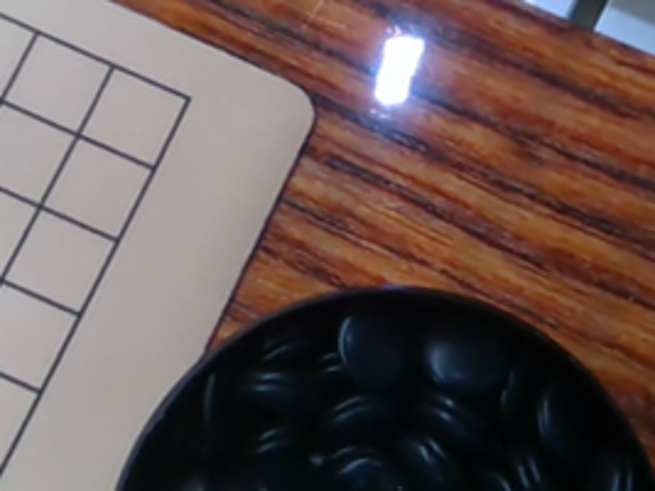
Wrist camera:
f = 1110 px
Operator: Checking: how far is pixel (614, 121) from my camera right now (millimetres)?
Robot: 315 mm
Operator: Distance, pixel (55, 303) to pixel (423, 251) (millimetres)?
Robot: 102 mm
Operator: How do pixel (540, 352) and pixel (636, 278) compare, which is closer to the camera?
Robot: Pixel (540, 352)
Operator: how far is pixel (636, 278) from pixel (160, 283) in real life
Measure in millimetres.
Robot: 132 mm
